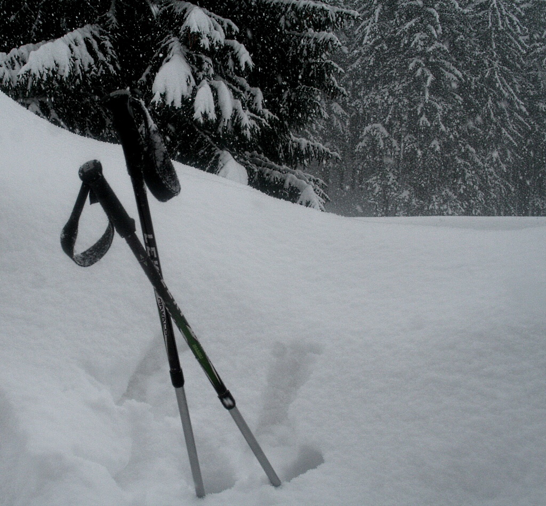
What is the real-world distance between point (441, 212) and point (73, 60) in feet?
54.8

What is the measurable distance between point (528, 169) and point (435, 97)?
694 centimetres

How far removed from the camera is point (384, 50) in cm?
1888

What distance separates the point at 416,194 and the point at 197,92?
1523cm

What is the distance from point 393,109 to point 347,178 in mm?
7168

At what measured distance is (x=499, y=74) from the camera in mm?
19188

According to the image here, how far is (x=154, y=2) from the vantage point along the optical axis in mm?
6957

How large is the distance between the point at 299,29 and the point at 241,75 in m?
1.48

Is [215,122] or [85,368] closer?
[85,368]

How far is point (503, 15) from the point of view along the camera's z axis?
61.9ft

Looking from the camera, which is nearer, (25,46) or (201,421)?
(201,421)

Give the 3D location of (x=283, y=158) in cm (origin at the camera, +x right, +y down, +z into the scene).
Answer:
(23, -213, 898)

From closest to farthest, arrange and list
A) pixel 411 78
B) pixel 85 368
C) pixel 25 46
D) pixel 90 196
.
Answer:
pixel 90 196
pixel 85 368
pixel 25 46
pixel 411 78

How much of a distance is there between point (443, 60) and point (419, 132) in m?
3.46

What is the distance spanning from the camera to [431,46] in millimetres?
17438

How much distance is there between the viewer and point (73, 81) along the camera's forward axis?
611 cm

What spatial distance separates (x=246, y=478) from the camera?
152cm

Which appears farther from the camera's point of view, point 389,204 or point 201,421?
point 389,204

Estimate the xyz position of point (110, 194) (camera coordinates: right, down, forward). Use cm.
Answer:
(-52, -19, 127)

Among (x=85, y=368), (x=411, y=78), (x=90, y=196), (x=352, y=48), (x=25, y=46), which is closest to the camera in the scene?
(x=90, y=196)

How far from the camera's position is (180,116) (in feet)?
23.2

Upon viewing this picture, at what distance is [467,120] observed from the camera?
1936cm

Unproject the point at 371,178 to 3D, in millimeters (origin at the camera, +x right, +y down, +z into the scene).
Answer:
(5039, -3789, 20297)
